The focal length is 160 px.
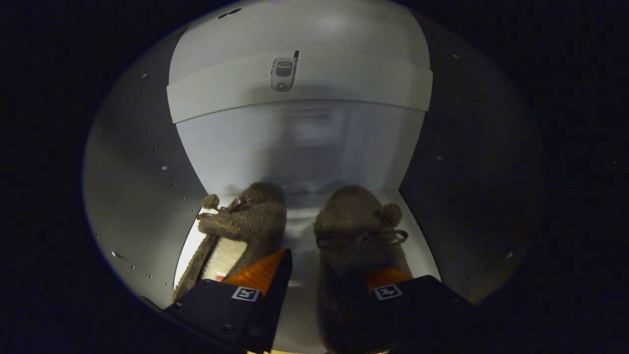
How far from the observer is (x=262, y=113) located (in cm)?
16.2

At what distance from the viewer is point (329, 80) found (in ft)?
0.46

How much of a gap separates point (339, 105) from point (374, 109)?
4.4 centimetres

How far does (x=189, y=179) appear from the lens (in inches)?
7.66

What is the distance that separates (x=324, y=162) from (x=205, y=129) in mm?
175

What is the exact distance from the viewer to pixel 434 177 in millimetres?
183

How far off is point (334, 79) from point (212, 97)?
0.473 feet

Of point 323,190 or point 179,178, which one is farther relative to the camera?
point 323,190

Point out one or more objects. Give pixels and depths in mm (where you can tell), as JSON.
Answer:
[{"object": "small flip phone", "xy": [283, 73], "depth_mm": 129}, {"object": "shoe cabinet", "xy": [147, 197]}]

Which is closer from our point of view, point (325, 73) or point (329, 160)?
point (325, 73)

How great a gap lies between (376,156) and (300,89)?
148mm

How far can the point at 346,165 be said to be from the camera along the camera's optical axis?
0.764ft

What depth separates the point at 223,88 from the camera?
0.13 meters

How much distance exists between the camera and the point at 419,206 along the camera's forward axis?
0.22 m

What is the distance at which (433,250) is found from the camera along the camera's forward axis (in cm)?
17.7

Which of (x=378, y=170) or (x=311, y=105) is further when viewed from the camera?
(x=378, y=170)

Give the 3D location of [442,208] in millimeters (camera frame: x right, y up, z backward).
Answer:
(168, -39, -169)

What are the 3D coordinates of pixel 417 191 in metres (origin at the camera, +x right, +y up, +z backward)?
(0.161, -0.014, -0.226)
